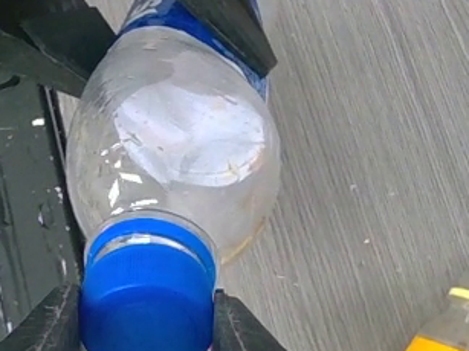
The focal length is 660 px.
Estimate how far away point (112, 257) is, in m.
0.138
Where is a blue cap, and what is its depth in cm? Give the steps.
Location: (147, 307)
Endpoints: (81, 294), (213, 301)
Apparent size = sqrt((213 - 81)**2 + (301 - 294)**2) = 132 px
Actual size ~ 2.7 cm
Distance from the camera = focal length * actual size / apparent size = 660 * 2.7 / 132 = 13.5 cm
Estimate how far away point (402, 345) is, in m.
0.386
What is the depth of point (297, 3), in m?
0.431
